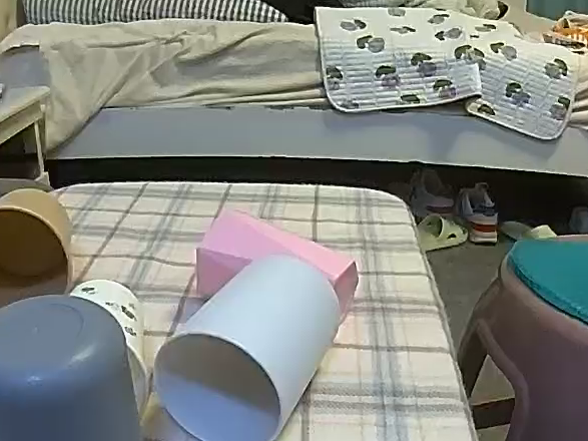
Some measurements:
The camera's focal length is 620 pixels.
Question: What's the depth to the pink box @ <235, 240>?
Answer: around 40.6 cm

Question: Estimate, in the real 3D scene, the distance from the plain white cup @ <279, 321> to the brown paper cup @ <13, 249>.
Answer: around 27.1 cm

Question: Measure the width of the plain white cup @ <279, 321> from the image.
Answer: around 6.7 cm

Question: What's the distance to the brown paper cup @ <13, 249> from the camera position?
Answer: around 46.9 cm

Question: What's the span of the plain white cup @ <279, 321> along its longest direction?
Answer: around 11.3 cm

